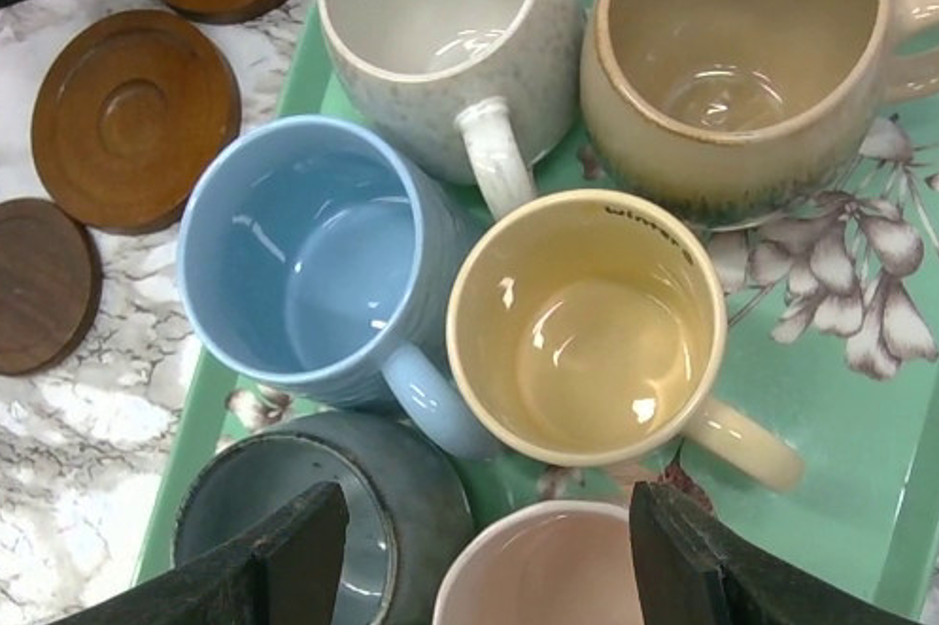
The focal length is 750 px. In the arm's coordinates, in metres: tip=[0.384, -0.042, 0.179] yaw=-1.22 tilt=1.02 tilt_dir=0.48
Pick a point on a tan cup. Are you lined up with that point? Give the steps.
Tan cup: pixel (741, 68)
Spot straight below the gripper: (542, 494)
Offset right in the picture ≈ 0.071 m
Offset up in the picture ≈ 0.165 m
Picture right, in the arm's axes = (cos(yaw), sin(yaw)) = (cos(-1.22), sin(-1.22)) = (0.344, -0.939)
Picture up, in the arm's axes = (-sin(yaw), cos(yaw)) = (0.939, 0.344)
Move = offset right × picture right + offset up × picture up = 0.071 × (0.344, -0.939) + 0.165 × (0.939, 0.344) = (0.179, -0.010) m
Goal = tip + move = (0.384, -0.042) + (0.179, -0.010) = (0.563, -0.052) m
Distance to move = √(0.179² + (-0.010)²) = 0.179 m
Lined up (within 0.02 m)? 0.179 ≥ 0.02, so no
